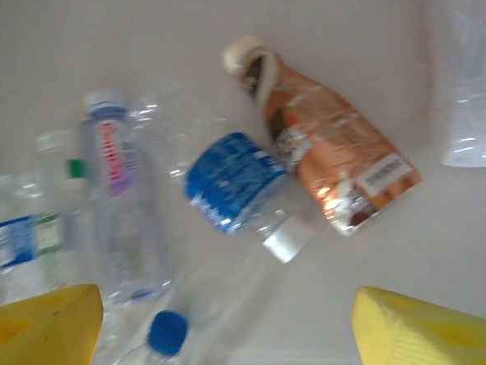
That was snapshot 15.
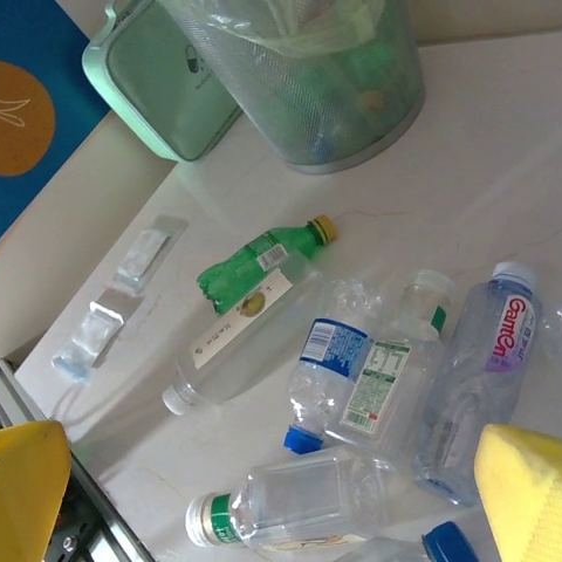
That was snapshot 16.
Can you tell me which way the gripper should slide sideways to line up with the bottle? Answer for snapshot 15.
left
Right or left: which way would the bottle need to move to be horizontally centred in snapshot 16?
left
